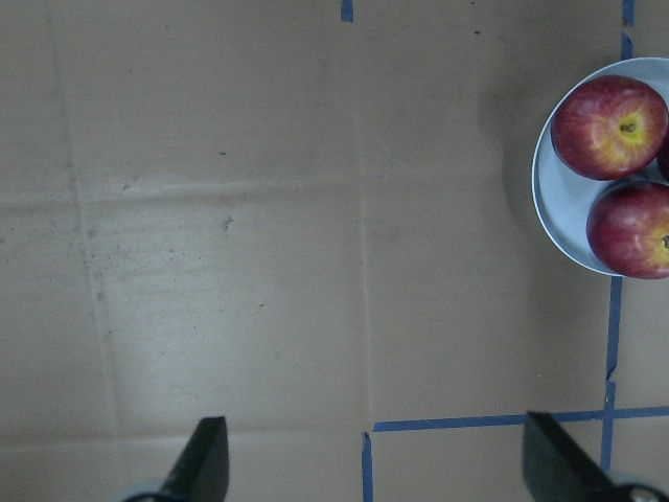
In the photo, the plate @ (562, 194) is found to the right of the gripper.
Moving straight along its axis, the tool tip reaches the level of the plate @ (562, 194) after 0.28m.
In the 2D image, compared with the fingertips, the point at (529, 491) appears lower.
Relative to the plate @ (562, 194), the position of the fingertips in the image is lower.
